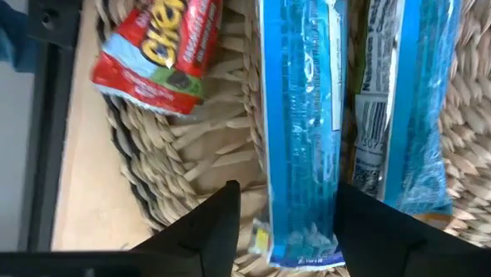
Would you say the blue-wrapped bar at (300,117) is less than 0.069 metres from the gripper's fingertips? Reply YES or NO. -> YES
